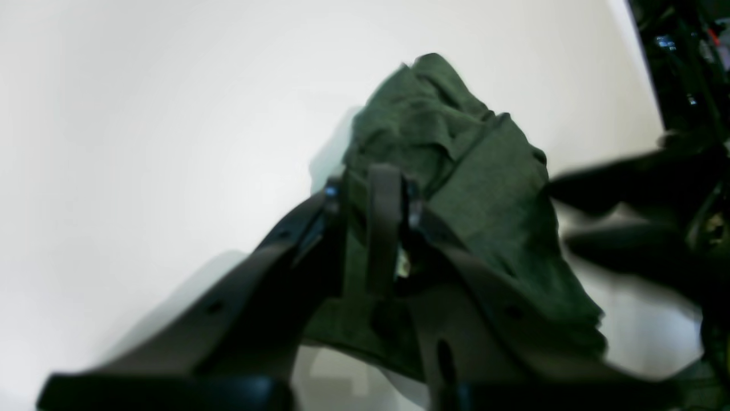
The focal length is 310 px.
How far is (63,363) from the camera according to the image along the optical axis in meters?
0.133

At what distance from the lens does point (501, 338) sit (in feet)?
0.183

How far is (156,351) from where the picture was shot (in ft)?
0.167

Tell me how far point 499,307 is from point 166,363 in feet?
0.198

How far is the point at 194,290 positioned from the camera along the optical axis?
16.2cm

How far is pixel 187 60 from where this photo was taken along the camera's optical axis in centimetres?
17.8

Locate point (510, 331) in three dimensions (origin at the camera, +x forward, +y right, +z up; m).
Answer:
(0.057, 0.026, -0.023)

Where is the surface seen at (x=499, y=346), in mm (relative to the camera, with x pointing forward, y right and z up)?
(56, 23, -25)

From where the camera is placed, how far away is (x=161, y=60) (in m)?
0.171

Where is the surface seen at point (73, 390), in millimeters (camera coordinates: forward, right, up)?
(38, -37, -23)

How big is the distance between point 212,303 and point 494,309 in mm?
57

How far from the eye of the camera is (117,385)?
0.125 feet

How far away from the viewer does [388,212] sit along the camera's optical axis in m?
0.094

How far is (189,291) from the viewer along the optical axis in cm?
16.1
